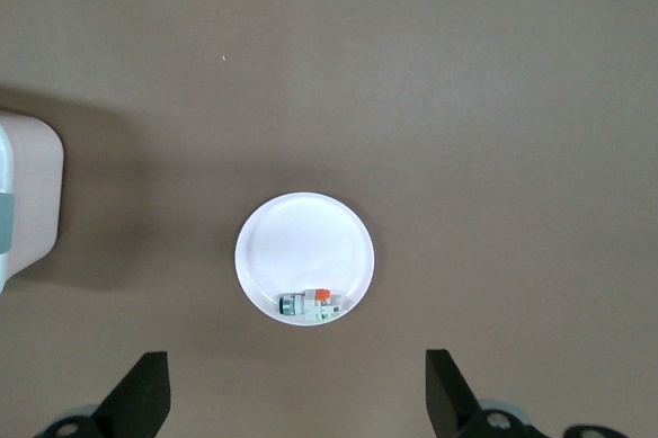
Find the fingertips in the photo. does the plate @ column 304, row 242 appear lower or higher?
higher
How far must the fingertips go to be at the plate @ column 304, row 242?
0.420 m
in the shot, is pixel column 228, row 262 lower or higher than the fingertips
higher
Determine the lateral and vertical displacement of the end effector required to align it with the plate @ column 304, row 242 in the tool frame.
0.014 m left, then 0.047 m down
